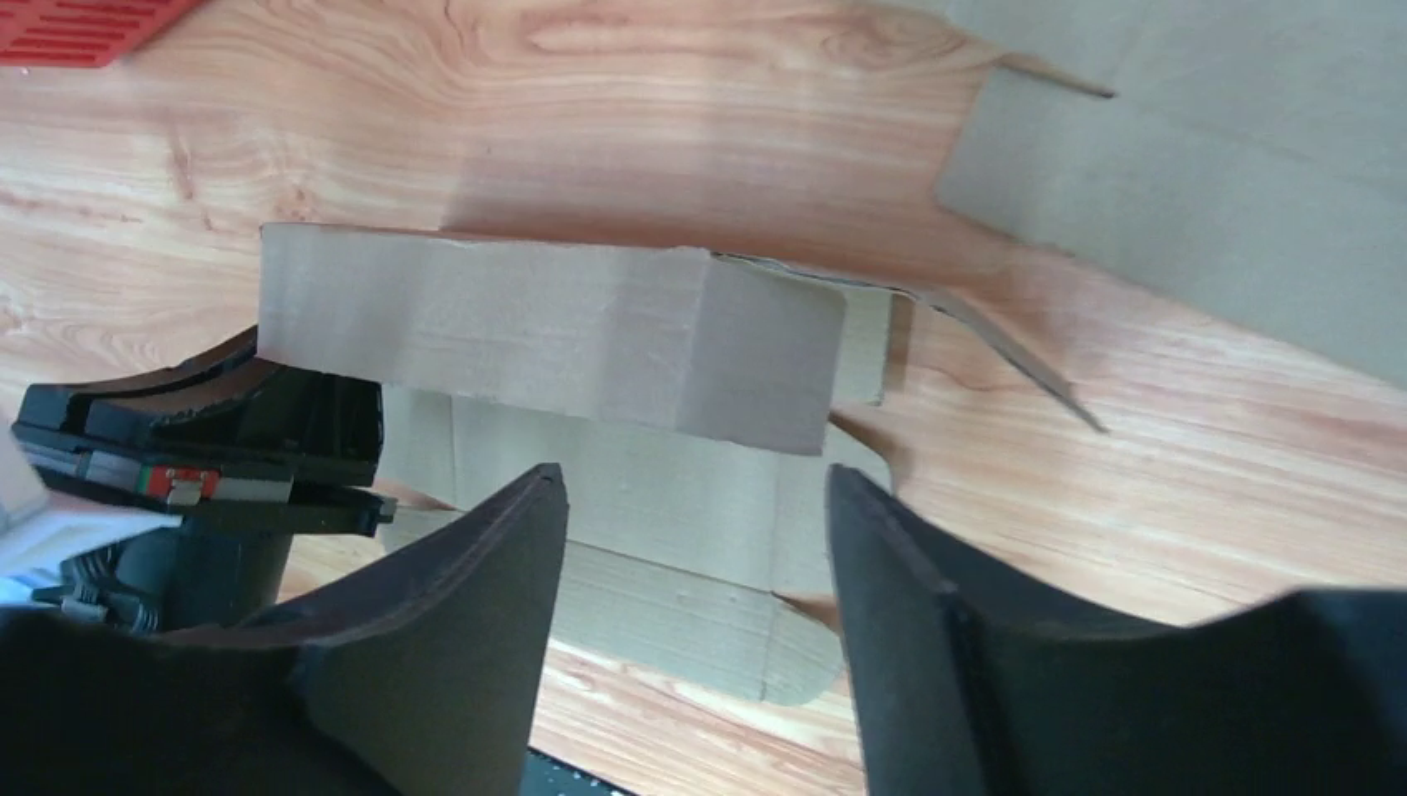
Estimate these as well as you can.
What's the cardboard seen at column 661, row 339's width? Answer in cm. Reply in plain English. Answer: The estimated width of the cardboard seen at column 661, row 339 is 4.7 centimetres.
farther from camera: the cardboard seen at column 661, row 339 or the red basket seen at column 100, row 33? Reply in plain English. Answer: Of the cardboard seen at column 661, row 339 and the red basket seen at column 100, row 33, the more distant from the viewpoint is the red basket.
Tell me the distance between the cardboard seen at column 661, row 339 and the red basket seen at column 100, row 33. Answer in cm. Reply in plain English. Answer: The direct distance between the cardboard seen at column 661, row 339 and the red basket seen at column 100, row 33 works out to 36.6 centimetres.
